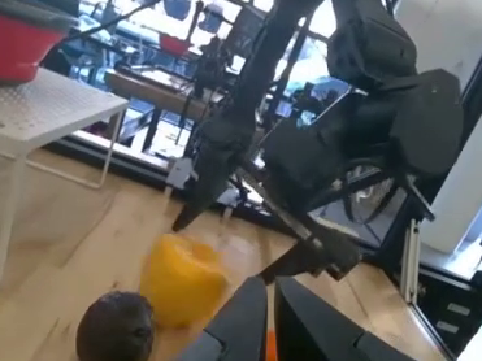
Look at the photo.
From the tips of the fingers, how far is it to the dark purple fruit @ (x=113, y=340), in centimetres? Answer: It's 21.2 centimetres.
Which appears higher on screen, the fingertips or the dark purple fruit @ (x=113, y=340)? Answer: The fingertips are higher in the photo.
